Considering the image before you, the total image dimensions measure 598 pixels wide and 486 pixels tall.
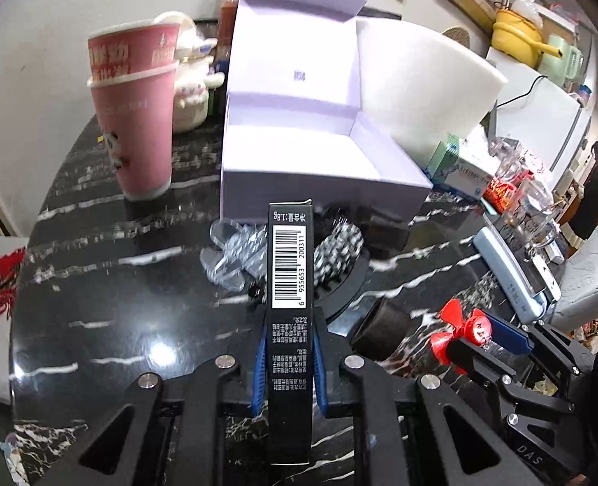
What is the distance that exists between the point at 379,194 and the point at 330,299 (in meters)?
0.125

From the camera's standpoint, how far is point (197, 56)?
0.255 metres

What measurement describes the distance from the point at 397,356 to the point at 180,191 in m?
0.262

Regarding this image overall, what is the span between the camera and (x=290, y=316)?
0.093 metres

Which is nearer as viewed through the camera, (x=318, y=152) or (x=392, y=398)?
(x=392, y=398)

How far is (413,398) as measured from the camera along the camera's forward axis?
0.063 metres

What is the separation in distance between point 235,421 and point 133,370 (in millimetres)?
75

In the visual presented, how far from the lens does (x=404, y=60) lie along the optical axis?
304 mm

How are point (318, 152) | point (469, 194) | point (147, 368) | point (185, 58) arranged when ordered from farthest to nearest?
1. point (469, 194)
2. point (318, 152)
3. point (185, 58)
4. point (147, 368)

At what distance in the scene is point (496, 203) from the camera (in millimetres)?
399

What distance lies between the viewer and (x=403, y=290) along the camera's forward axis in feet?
0.724

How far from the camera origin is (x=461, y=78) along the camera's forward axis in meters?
0.271

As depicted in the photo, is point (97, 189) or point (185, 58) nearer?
point (97, 189)

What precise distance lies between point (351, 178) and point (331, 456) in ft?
0.722

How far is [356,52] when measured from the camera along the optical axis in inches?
14.08

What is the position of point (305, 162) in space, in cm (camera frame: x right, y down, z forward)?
(0.9, -10.7, 32.5)

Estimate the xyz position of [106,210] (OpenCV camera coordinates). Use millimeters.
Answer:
(-201, -36, 207)

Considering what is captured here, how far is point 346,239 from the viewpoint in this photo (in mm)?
192

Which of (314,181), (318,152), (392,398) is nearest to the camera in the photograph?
(392,398)

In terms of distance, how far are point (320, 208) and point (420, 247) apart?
12.8 centimetres

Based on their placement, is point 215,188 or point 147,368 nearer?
point 147,368

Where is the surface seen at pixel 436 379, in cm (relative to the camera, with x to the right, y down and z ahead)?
(4.5, 4.3, 6.4)

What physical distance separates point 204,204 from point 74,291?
0.153 metres
